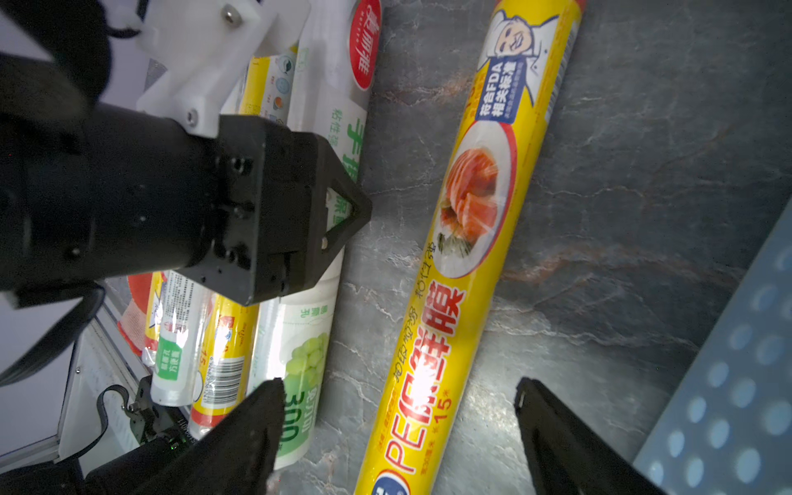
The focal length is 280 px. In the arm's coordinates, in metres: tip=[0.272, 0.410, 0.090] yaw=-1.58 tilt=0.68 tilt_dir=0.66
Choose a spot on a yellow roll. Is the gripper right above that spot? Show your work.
Yellow roll: pixel (463, 265)
Going straight down, the gripper lands at: (437, 360)
Error right in the image ≈ 0.013 m
Error up in the image ≈ 0.042 m
Image right, in the arm's axes = (cos(yaw), sin(yaw)) = (cos(-1.58), sin(-1.58)) = (-0.009, -1.000)
Image up, in the arm's axes = (-sin(yaw), cos(yaw)) = (1.000, -0.009)
Move = error right × image right + error up × image up = 0.013 × (-0.009, -1.000) + 0.042 × (1.000, -0.009) = (0.042, -0.013) m
Target = tip + move = (0.272, 0.410) + (0.042, -0.013) = (0.314, 0.397) m
Length of the move = √(0.042² + (-0.013)²) = 0.044 m
Lined up (within 0.02 m)? 0.044 ≥ 0.02, so no
